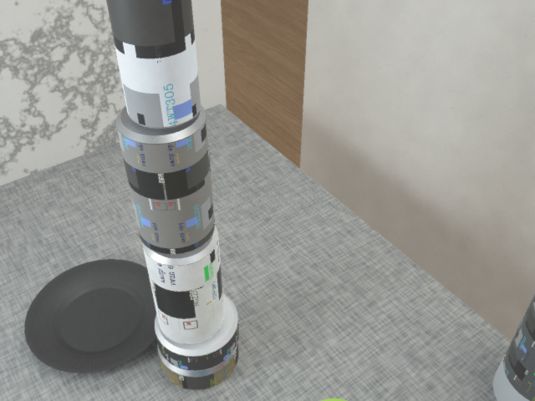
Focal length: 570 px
[request] So how far away from us is the spot at column 324, row 153 in this picture?
[reply] 117.9 centimeters.
[request] How long would a straight line from the plate at column 92, row 317 to the can at column 169, row 183 be?
[reply] 30.9 centimeters.
[request] Is the plate at column 92, row 317 more remote from the camera than the can at column 169, row 183? (Y/N)
[reply] Y.
[request] Depth reading at the spot at column 3, row 263?
[reply] 72.9 centimeters.
[request] Work out how far the spot at column 214, row 157 is from the camera's viewpoint.
[reply] 89.5 centimeters.
[request] Tell me the distance from the camera to the spot at column 229, row 28.
[reply] 306.2 centimeters.
[request] Find which of the spot at column 154, row 308 and the spot at column 534, row 307 lies farther from the camera.
[reply] The spot at column 154, row 308.
[request] If I'm looking through this camera, how far away is the spot at column 493, row 233?
[reply] 88.3 centimeters.
